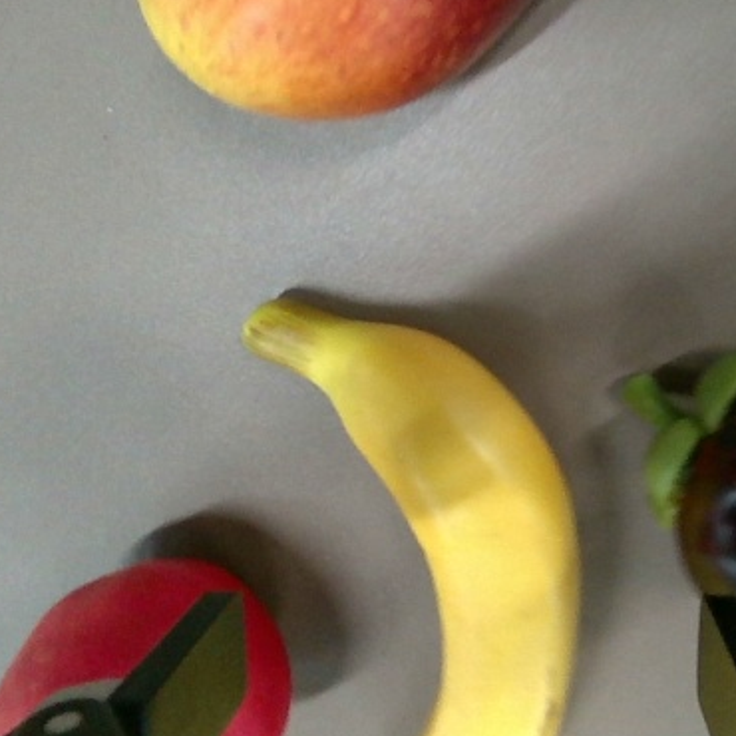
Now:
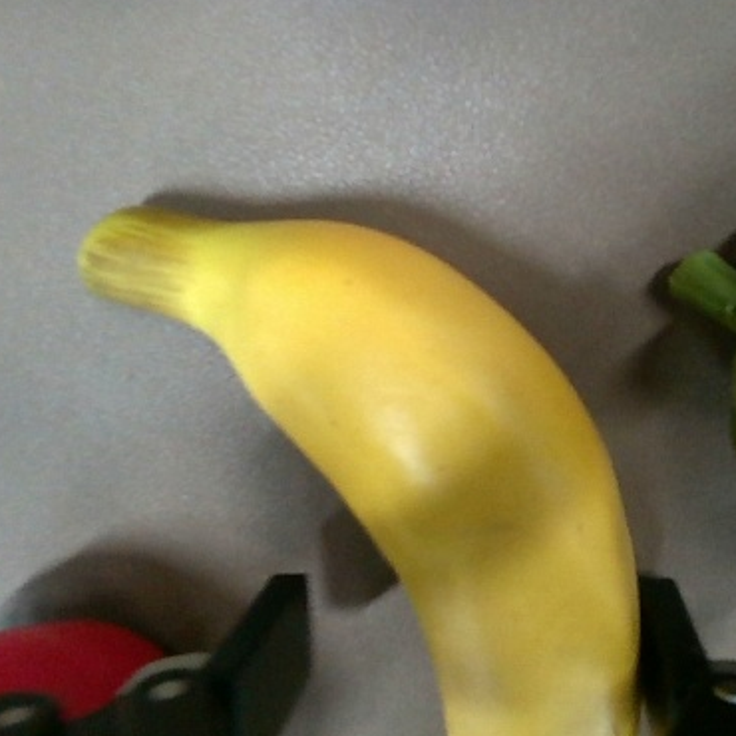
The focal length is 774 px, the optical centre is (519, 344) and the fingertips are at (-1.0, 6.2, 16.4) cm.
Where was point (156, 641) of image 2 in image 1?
[242, 579]
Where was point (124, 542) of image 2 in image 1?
[229, 510]
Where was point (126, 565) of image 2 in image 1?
[227, 526]
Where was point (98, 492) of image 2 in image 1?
[218, 473]
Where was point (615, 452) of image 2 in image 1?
[578, 494]
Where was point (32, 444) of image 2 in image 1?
[177, 436]
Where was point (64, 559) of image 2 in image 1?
[185, 518]
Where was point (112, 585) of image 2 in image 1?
[213, 538]
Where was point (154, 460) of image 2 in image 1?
[262, 457]
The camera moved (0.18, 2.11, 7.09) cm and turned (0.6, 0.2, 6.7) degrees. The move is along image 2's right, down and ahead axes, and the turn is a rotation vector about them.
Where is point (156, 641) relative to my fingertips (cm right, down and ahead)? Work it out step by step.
In image 1: (242, 579)
Lens distortion: small
Corrected for the turn = (242, 579) rotated by (-0.6, -0.2, -6.7) degrees = (268, 619)
Disparity in x = 268 - 156 = 112 px
Pixels from centre = 268 - 519 = -251 px
Depth = (focal length * move right - pixels from centre * move ahead) / disparity = (774 * 0.18 - (-251) * 7.09) / 112 = (139.32 - (-1779.59)) / 112 = 1918.91 / 112 = 17.1 cm
Right of the camera = (x - centre x) * depth / focal length = (156 - 519) * 17.1 / 774 = -8.0 cm
Down from the camera = (y - centre y) * depth / focal length = (641 - 344) * 17.1 / 774 = 6.6 cm
Offset = (right, down, depth) - fingertips = (-8.0, 6.6, 17.1) - (-1.0, 6.2, 16.4) = (-7.0, 0.4, 0.7) cm
Between the fingers? no
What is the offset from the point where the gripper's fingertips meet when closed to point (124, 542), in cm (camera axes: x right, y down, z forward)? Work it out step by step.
In image 1: (229, 510)
Lens distortion: small
Corrected for the turn = (229, 510) rotated by (-0.6, -0.2, -6.7) degrees = (247, 552)
Disparity in x = 247 - 124 = 123 px
Pixels from centre = 247 - 519 = -272 px
Depth = (focal length * move right - pixels from centre * move ahead) / disparity = (774 * 0.18 - (-272) * 7.09) / 123 = (139.32 - (-1928.48)) / 123 = 2067.8 / 123 = 16.8 cm
Right of the camera = (x - centre x) * depth / focal length = (124 - 519) * 16.8 / 774 = -8.6 cm
Down from the camera = (y - centre y) * depth / focal length = (542 - 344) * 16.8 / 774 = 4.3 cm
Offset = (right, down, depth) - fingertips = (-8.6, 4.3, 16.8) - (-1.0, 6.2, 16.4) = (-7.6, -1.9, 0.4) cm
Between the fingers? no
